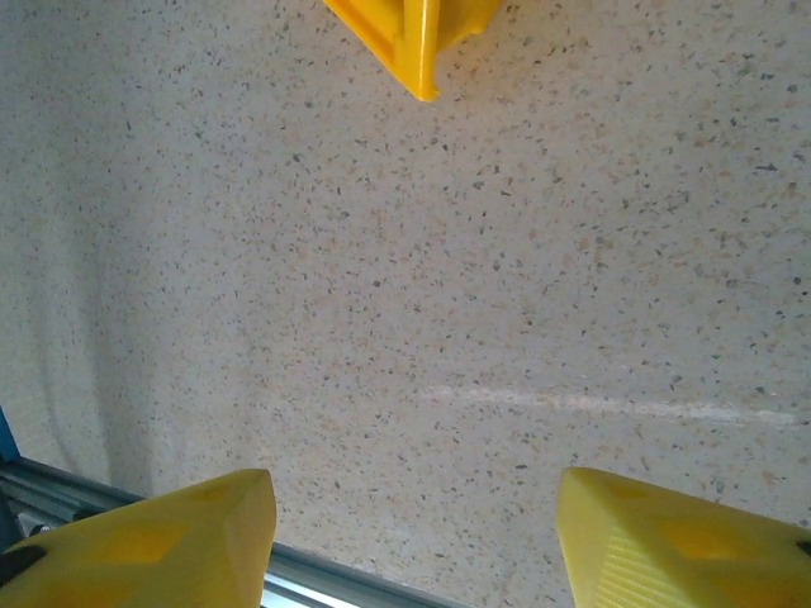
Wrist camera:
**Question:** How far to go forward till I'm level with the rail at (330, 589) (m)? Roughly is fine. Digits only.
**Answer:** 0.15

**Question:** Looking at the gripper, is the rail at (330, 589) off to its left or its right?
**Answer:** left

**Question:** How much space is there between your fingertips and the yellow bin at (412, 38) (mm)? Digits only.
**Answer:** 124

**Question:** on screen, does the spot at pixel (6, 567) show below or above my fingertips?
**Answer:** below

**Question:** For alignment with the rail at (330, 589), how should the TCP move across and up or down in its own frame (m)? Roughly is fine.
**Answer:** 0.06 to the left; 0.26 down

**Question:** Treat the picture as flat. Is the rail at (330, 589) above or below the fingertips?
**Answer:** below

